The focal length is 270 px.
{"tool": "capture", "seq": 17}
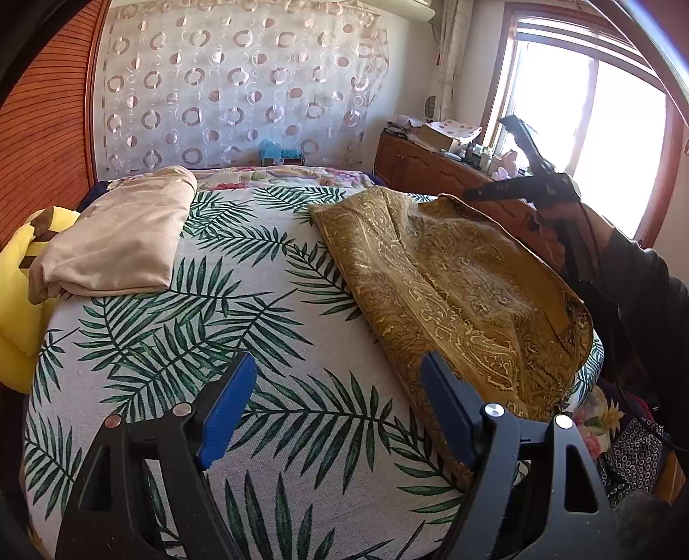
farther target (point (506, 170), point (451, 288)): Point (506, 170).
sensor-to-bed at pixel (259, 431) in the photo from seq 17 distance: 0.13 metres.
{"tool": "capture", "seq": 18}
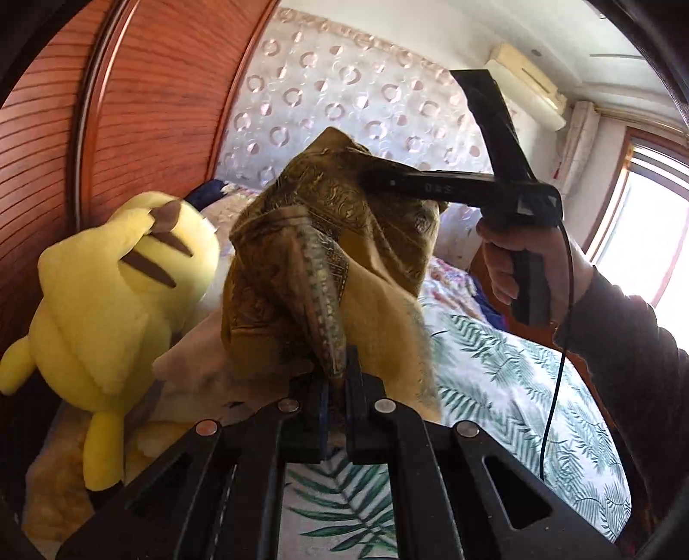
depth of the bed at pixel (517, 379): 0.29 metres.
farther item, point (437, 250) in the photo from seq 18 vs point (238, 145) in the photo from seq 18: Point (437, 250) in the photo from seq 18.
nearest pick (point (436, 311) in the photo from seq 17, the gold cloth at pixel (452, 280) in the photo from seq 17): Point (436, 311) in the photo from seq 17.
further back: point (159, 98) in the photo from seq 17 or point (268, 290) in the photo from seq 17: Point (159, 98) in the photo from seq 17.
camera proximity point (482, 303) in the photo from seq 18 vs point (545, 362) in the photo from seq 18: Point (545, 362) in the photo from seq 18.
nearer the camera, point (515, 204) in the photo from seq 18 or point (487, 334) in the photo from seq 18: Point (515, 204) in the photo from seq 18.
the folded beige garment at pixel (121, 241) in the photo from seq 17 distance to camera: 0.18 metres.
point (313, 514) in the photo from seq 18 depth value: 0.12 metres.
